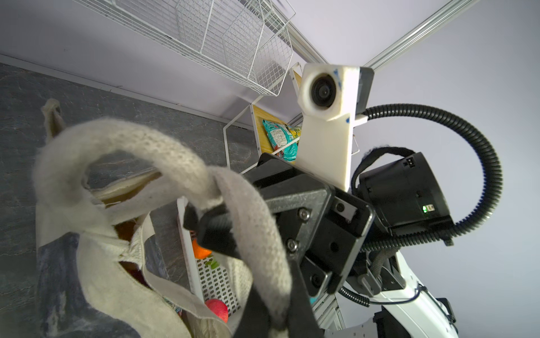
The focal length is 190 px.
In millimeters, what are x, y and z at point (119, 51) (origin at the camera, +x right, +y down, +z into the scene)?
(-363, -253, 445)

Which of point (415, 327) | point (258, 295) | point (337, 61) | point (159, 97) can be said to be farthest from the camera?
point (337, 61)

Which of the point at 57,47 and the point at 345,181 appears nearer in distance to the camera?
the point at 345,181

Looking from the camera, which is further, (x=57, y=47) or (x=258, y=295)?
(x=57, y=47)

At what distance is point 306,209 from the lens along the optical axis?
12.1 cm

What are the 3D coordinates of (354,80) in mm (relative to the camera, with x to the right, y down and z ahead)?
(51, -51, 119)

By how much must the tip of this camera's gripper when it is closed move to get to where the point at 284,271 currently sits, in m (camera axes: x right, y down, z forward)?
(0.005, -0.015, -0.024)

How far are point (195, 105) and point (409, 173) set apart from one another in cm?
67.7

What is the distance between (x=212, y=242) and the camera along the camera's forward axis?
88 millimetres

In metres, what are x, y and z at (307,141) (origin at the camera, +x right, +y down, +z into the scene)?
(0.027, -0.019, 0.149)

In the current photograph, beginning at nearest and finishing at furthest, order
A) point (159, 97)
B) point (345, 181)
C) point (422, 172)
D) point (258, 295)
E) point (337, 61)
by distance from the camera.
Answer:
point (258, 295) → point (345, 181) → point (422, 172) → point (159, 97) → point (337, 61)

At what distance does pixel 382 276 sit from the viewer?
0.714ft

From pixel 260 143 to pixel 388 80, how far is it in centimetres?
56.0

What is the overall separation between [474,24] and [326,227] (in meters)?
0.880

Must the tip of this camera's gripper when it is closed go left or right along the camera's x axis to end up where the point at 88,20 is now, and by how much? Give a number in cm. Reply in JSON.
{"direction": "left", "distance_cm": 37.0}

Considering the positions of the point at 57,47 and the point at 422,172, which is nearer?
the point at 422,172

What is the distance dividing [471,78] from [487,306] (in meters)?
0.679

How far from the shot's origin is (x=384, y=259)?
20.6 centimetres

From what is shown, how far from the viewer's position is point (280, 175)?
0.137m

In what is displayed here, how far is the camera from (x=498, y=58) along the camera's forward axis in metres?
0.566

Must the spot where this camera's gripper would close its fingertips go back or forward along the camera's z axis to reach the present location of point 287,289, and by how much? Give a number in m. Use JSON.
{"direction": "back", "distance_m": 0.026}

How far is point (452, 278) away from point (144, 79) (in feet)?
3.753

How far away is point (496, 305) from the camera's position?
1.928 ft

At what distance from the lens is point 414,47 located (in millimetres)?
682

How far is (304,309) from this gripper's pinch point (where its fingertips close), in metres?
0.030

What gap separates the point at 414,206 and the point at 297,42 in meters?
0.514

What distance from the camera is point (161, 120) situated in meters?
0.555
